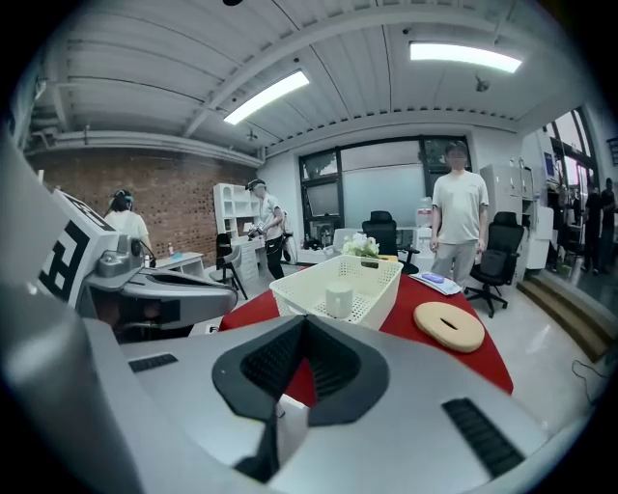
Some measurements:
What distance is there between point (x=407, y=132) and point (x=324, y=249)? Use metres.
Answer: 2.64 meters.
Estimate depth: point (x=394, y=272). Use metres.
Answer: 0.45 meters.
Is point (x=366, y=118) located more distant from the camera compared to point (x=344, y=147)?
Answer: No.
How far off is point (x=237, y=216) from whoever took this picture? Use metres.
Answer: 2.69 meters.
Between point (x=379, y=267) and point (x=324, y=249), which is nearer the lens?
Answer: Point (x=379, y=267).
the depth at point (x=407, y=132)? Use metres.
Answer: 1.94 meters.
